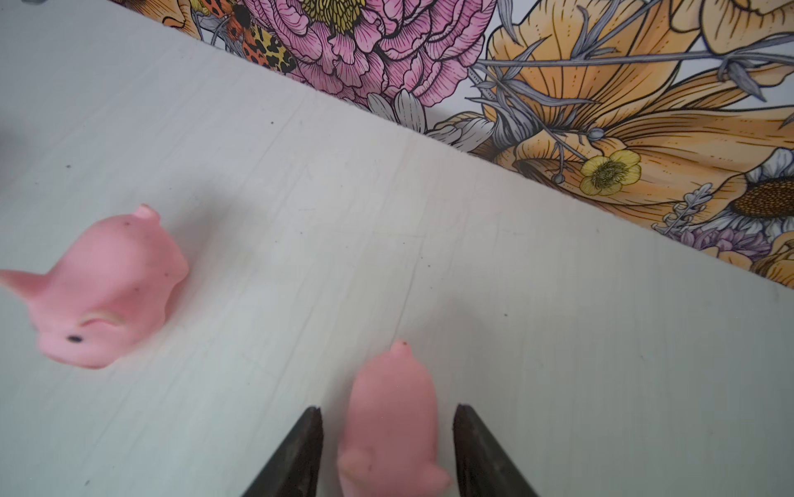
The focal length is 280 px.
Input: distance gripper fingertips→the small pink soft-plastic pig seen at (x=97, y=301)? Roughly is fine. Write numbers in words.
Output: nine centimetres
